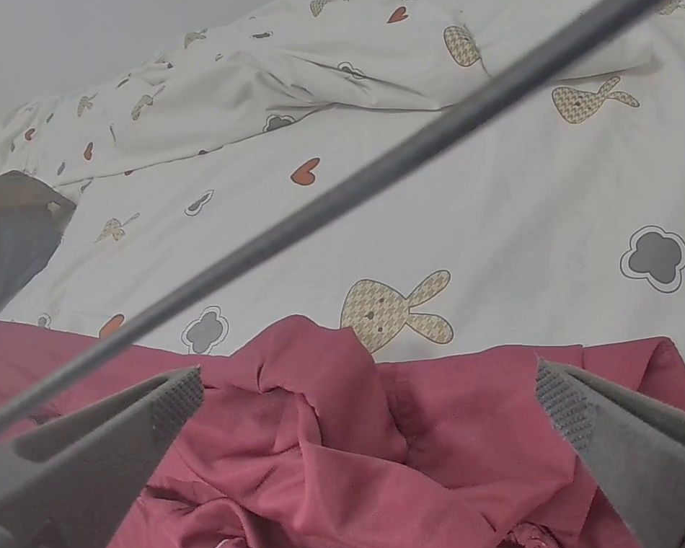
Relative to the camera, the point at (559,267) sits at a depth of 9in.
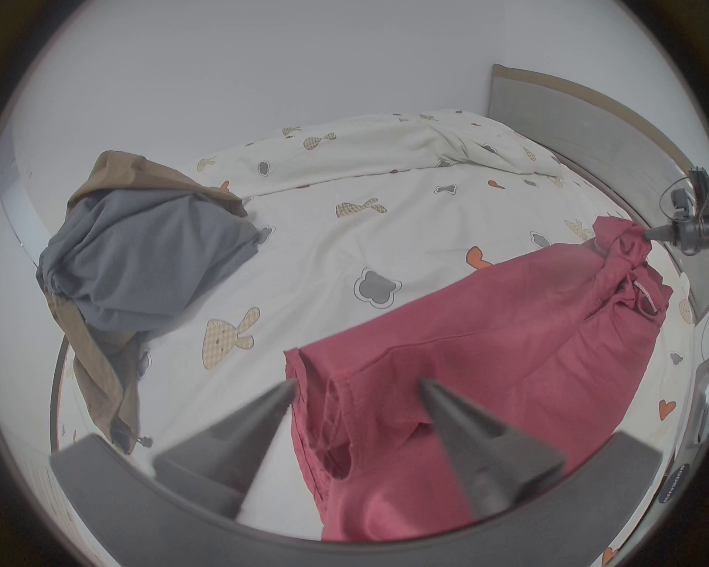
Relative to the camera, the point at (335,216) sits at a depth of 12in.
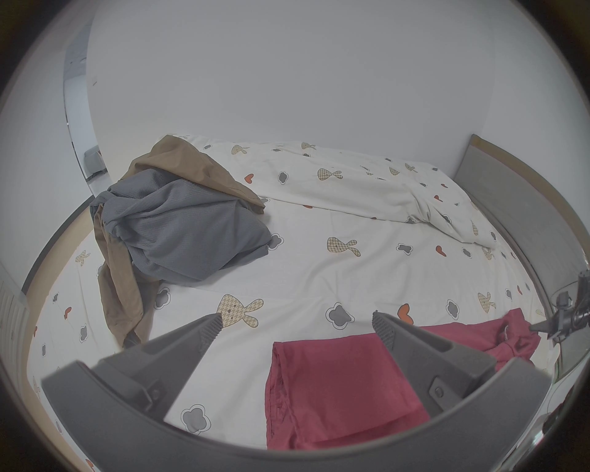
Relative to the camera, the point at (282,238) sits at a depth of 15in.
